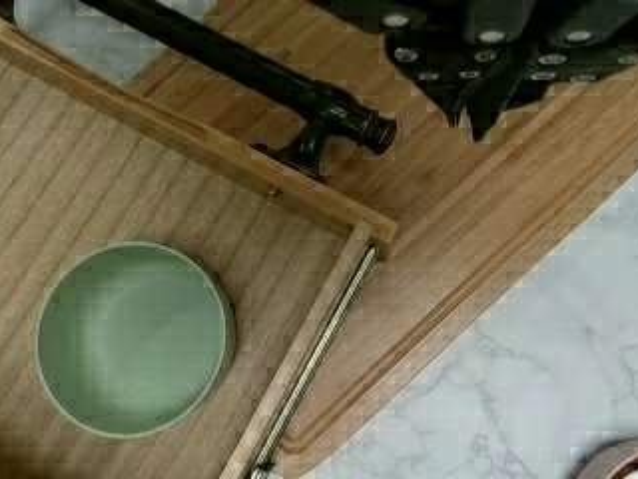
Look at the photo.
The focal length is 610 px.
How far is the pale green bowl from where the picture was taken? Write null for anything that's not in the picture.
16.4 inches.

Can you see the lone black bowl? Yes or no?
No.

